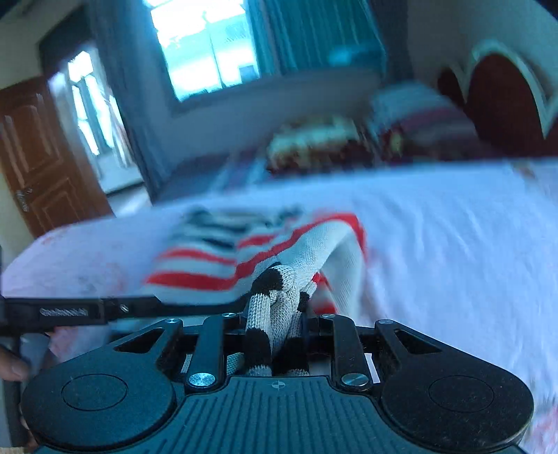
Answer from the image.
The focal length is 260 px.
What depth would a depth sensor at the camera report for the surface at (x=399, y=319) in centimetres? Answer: approx. 19.6 cm
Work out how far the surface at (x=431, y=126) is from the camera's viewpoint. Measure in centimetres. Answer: approx. 100.9 cm
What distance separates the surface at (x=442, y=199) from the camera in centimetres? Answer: approx. 32.7 cm
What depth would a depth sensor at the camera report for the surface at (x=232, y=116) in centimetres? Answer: approx. 166.6 cm
